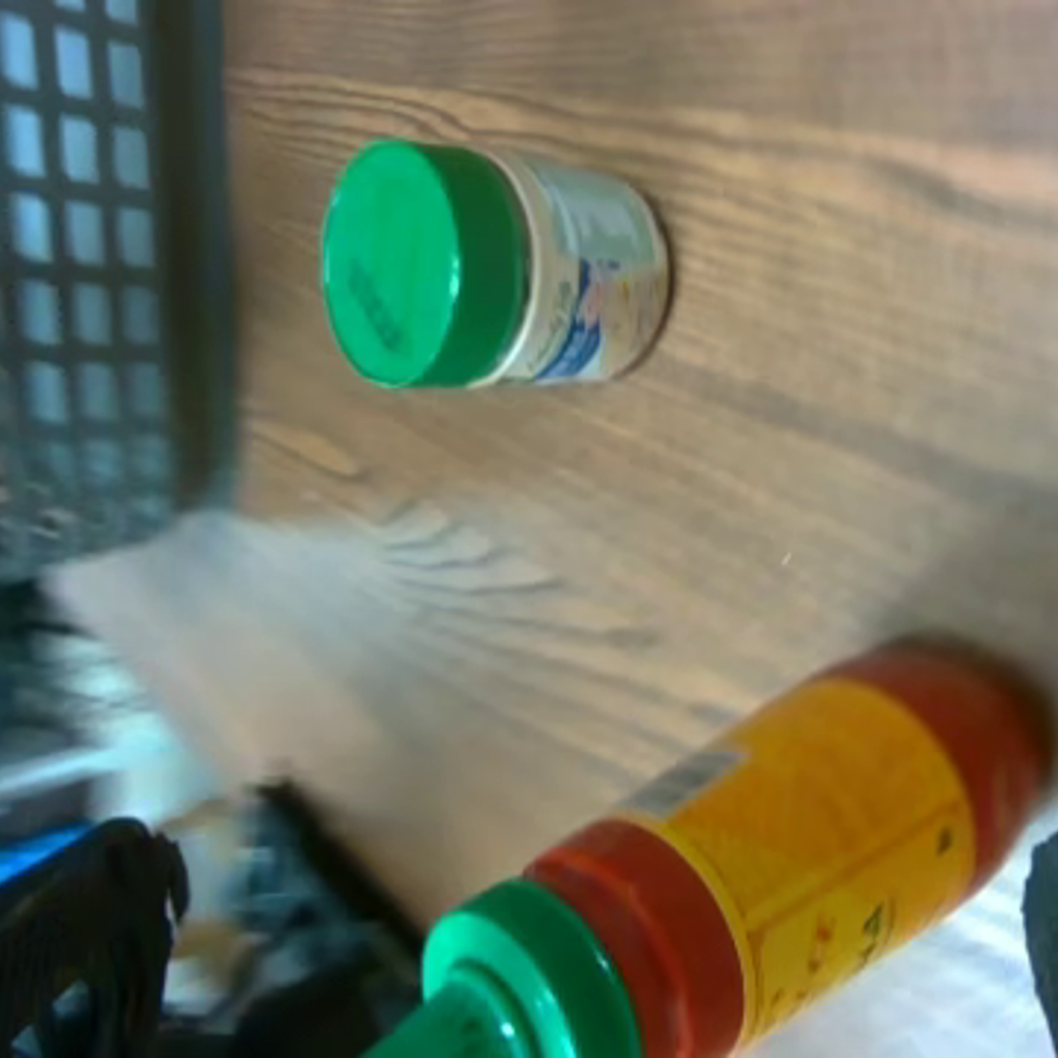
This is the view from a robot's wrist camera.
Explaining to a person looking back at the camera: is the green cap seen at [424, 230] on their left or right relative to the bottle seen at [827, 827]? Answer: right
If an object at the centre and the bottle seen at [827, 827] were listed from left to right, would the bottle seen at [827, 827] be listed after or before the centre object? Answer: after
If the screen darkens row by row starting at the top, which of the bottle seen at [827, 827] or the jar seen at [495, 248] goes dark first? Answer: the jar
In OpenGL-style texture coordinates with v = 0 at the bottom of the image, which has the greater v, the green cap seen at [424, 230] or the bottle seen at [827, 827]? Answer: the green cap
